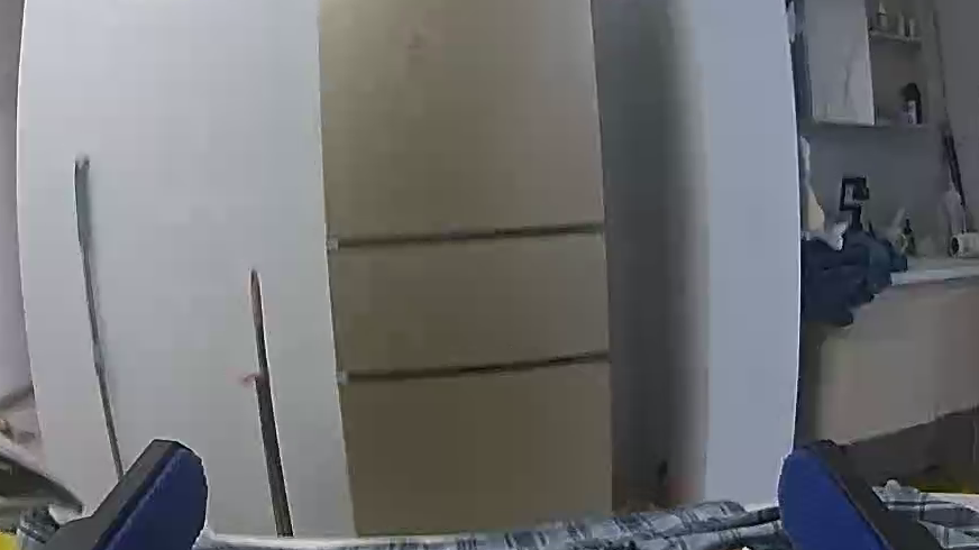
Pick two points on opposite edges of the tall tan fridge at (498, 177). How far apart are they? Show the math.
Physical span ≈ 51.7 cm
Edges: (324, 187), (600, 172)
Span in pixels = sqrt((600 - 324)^2 + (187 - 172)^2) = 276 px
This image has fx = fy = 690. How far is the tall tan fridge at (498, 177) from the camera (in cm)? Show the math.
Depth = focal length * physical span / span in pixels = 690 * 51.7 / 276 = 129.2 cm
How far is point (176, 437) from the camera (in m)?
1.660
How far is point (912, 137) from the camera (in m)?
1.968
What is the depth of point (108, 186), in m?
1.617
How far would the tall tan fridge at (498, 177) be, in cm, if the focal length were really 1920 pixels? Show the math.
Depth = focal length * physical span / span in pixels = 1920 * 51.7 / 276 = 359.7 cm
